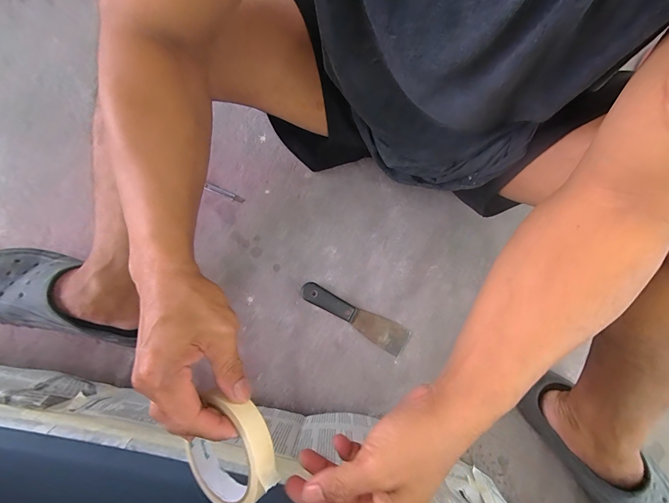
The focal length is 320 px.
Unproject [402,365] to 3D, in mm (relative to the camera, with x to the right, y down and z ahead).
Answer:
(117, 193, 537)

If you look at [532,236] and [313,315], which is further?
[313,315]

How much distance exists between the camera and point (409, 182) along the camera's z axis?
515mm

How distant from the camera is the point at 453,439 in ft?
0.708

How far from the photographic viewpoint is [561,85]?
0.813ft

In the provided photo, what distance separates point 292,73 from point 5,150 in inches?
23.72

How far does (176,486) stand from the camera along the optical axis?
30.8cm

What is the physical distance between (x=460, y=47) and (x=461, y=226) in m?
0.381

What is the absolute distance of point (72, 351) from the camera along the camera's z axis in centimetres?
53.3

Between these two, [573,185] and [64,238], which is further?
[64,238]

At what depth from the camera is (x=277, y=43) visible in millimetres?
366

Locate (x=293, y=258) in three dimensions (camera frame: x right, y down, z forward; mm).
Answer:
(-73, 12, 567)

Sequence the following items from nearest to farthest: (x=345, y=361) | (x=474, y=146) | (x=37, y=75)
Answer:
(x=474, y=146)
(x=345, y=361)
(x=37, y=75)

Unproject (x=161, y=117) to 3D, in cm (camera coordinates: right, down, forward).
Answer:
(-14.0, -10.9, 25.7)

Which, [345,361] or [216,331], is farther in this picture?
[345,361]

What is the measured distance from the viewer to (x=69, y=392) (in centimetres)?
42.2

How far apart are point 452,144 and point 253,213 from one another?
1.171ft

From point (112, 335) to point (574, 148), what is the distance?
657 millimetres

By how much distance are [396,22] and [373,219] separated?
1.200 ft

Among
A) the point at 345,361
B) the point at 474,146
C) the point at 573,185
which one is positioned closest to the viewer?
the point at 573,185

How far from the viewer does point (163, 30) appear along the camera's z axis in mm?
248

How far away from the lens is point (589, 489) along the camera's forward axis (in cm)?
47.5

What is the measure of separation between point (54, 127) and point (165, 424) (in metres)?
0.643
